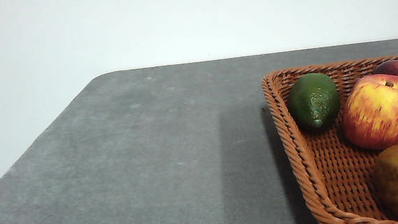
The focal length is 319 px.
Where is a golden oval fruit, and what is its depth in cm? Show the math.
Position in the image: (396, 179)
Opposite edges: (393, 145), (393, 215)
Span in the image = 215 − 145 = 70 px
Physical span ≈ 5.6 cm
Distance from the camera = focal length × physical span / span in the image = 319 × 5.6 / 70 = 25.5 cm
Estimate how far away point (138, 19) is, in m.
0.669
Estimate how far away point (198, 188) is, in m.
0.332
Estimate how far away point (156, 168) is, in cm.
37.4
